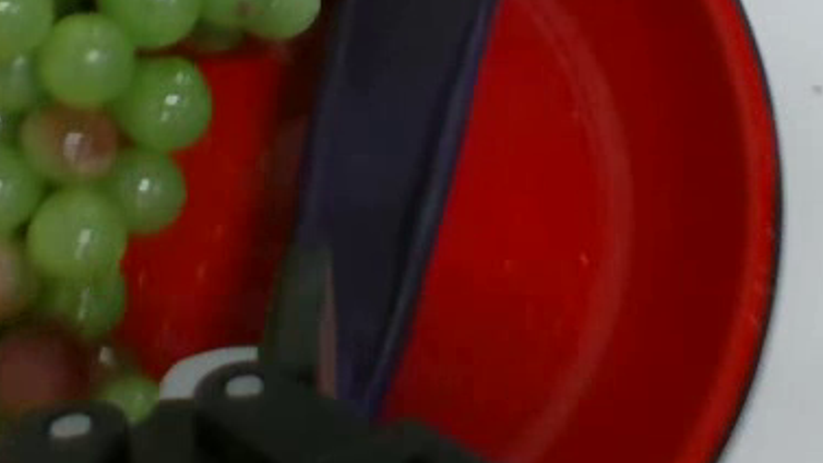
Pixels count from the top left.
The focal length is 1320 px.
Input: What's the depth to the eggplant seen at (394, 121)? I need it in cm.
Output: It's about 29.5 centimeters away.
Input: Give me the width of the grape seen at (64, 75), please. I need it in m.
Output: Best guess: 0.018 meters.
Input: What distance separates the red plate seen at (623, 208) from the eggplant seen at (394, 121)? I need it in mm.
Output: They're about 67 millimeters apart.
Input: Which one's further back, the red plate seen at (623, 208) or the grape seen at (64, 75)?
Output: the red plate
